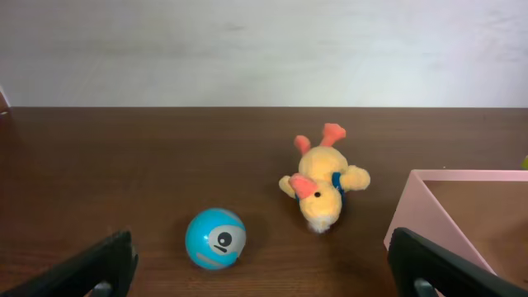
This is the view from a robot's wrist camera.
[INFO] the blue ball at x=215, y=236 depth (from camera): 24.0 centimeters
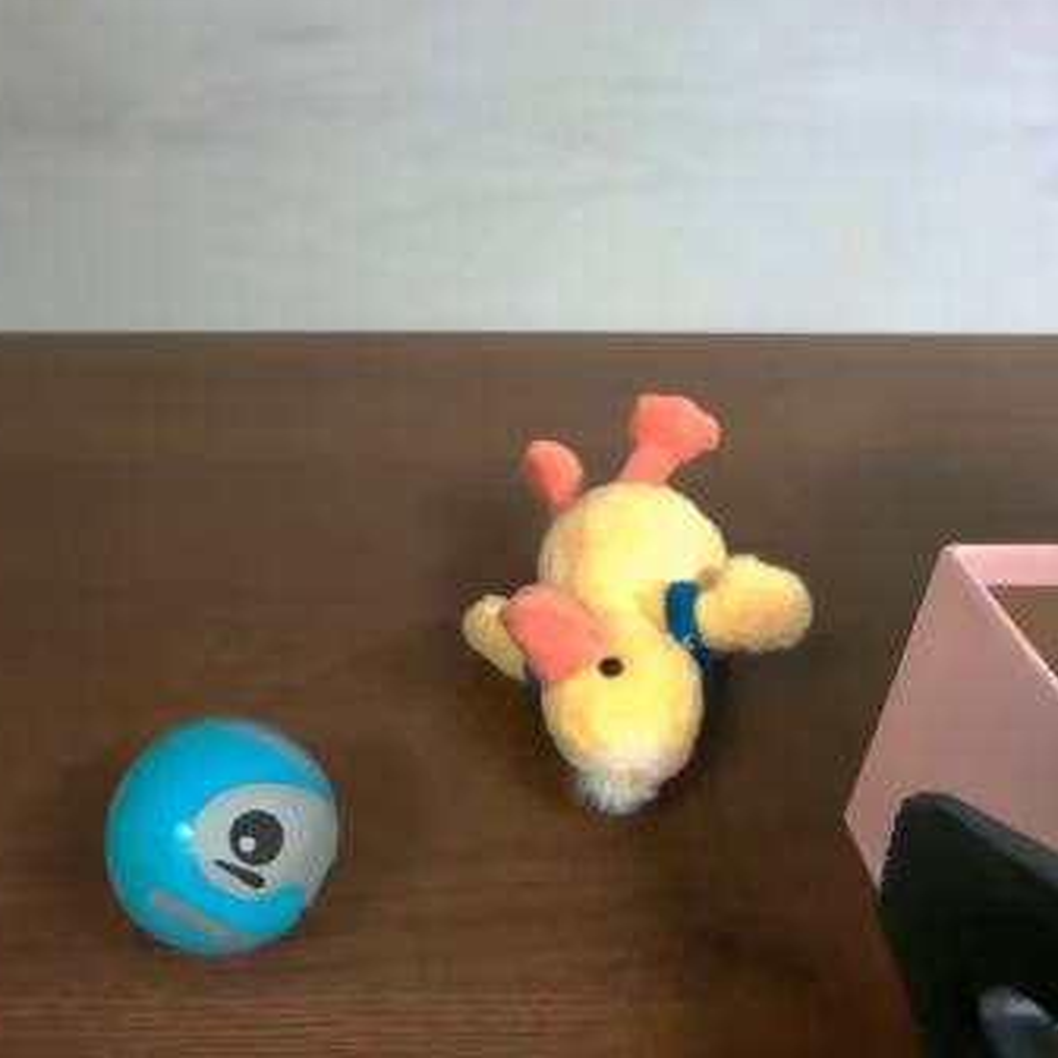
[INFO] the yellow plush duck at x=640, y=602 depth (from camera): 32.7 centimeters
